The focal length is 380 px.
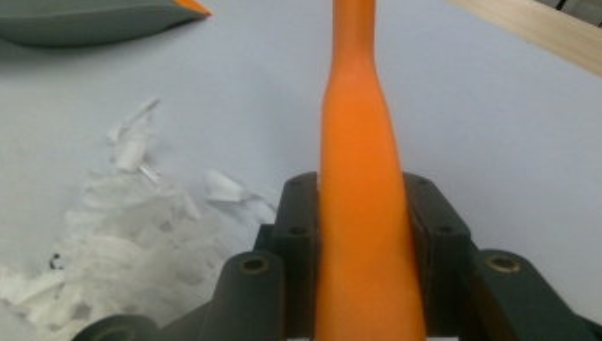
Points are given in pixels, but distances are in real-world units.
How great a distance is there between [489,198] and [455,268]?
0.118 meters

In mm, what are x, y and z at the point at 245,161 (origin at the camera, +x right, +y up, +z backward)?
(-28, 4, -196)

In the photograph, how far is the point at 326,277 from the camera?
0.078 metres

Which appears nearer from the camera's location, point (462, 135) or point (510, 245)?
point (510, 245)

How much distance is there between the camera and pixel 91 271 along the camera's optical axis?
162 mm

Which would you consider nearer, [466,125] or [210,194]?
[210,194]

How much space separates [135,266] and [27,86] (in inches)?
6.29

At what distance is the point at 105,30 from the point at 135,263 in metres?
0.174

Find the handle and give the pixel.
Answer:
[359,189]

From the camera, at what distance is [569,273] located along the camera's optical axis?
5.89 inches

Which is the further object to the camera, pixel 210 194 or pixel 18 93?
pixel 18 93

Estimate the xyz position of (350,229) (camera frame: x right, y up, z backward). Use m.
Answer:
(0.011, -0.013, -0.082)

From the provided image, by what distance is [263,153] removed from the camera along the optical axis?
0.200 metres

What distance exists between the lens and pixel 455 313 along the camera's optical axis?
0.242 ft

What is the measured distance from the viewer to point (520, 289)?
0.193ft

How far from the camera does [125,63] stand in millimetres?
257

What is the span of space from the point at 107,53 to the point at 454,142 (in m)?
0.232

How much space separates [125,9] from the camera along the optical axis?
0.252m
